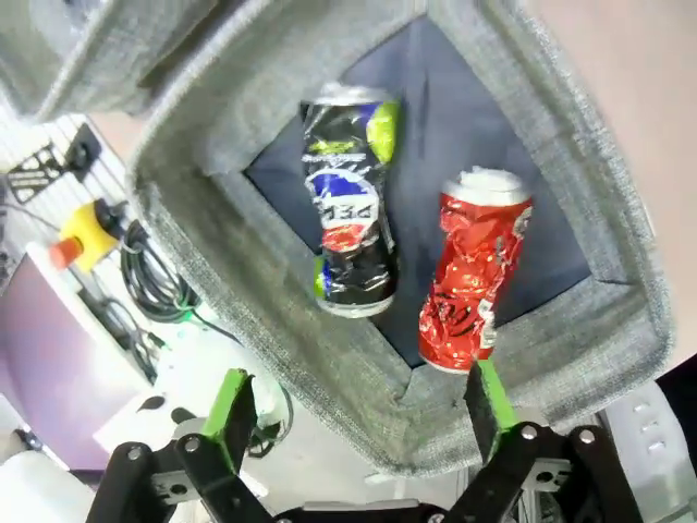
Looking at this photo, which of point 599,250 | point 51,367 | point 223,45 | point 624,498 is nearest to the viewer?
point 624,498

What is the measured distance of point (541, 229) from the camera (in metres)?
0.237

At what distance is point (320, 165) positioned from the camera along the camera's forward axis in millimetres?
212

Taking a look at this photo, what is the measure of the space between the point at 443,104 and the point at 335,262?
116 mm

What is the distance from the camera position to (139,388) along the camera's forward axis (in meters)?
0.578

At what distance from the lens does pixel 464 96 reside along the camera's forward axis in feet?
0.701

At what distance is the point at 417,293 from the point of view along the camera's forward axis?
28.2 cm

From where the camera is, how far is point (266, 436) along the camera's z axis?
57.8 cm

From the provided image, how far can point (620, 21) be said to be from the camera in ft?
0.550

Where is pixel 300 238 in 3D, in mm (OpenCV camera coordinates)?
(-35, -23, 283)

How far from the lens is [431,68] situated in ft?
0.690

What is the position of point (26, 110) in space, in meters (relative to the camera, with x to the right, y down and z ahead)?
(-0.200, -0.098, 0.171)

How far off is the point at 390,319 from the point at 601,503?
236 mm

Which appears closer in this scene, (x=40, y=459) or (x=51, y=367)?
(x=40, y=459)

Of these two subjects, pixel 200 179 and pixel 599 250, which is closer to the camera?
pixel 599 250

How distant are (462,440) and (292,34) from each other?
11.43 inches

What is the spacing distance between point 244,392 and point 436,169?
0.583 feet

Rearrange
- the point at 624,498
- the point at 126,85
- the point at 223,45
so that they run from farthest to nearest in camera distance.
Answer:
the point at 126,85, the point at 223,45, the point at 624,498

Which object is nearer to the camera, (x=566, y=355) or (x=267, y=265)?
(x=566, y=355)

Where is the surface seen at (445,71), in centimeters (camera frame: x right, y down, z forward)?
(5.8, -11.8, 20.9)

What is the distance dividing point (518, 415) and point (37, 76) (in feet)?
1.111

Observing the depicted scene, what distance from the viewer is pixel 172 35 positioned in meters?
0.184
